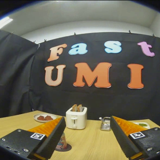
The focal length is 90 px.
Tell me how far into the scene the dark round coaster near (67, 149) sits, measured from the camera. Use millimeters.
299 millimeters
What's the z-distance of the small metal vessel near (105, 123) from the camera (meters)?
0.524 meters
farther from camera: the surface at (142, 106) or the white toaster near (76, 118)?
The surface at (142, 106)
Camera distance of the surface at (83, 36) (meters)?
0.959 meters
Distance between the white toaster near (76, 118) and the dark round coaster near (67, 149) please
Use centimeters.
24.2 centimeters
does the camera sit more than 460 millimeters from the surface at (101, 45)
Yes
